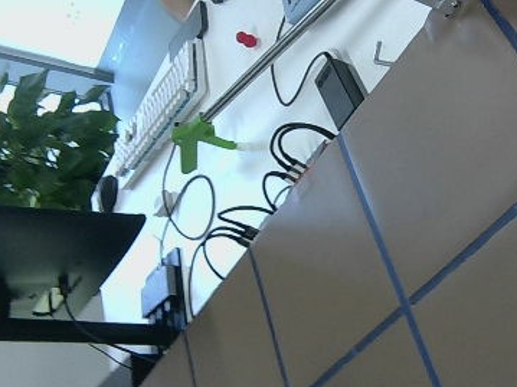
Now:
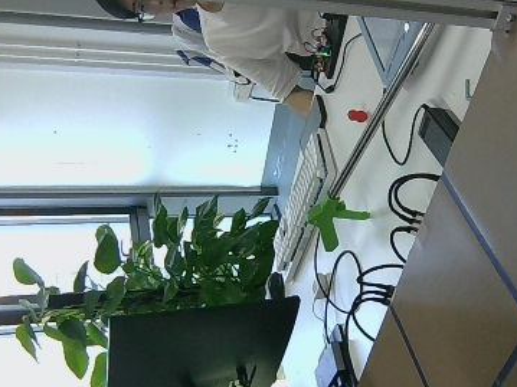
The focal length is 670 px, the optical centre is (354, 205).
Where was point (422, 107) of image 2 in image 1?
[324, 54]
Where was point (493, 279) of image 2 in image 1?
[371, 253]
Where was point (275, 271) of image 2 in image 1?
[111, 174]
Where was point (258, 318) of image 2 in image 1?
[95, 231]
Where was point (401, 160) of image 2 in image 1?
[286, 100]
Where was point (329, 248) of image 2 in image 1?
[186, 169]
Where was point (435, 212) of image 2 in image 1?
[322, 170]
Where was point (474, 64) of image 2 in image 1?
[391, 29]
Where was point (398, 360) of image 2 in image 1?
[246, 304]
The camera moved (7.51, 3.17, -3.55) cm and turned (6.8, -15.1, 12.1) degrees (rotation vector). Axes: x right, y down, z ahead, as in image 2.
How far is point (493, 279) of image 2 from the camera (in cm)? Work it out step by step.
Match in image 1: (371, 253)
Lens distortion: small
With the camera's turn undone = (371, 253) rotated by (-6.8, 15.1, -12.1) degrees = (573, 313)
Shift in x = 573 - 493 = 80 px
Pixels from centre = 573 - 354 = 219 px
Depth = (focal length * move right - pixels from centre * move ahead) / shift = (670 * 7.51 - 219 * (-3.55)) / 80 = (5031.7 - (-777.45)) / 80 = 5809.15 / 80 = 72.6 cm
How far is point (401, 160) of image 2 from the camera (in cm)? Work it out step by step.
Match in image 1: (286, 100)
Lens distortion: small
With the camera's turn undone = (286, 100) rotated by (-6.8, 15.1, -12.1) degrees = (450, 178)
Shift in x = 450 - 401 = 49 px
Pixels from centre = 450 - 354 = 96 px
Depth = (focal length * move right - pixels from centre * move ahead) / shift = (670 * 7.51 - 96 * (-3.55)) / 49 = (5031.7 - (-340.8)) / 49 = 5372.5 / 49 = 109.6 cm
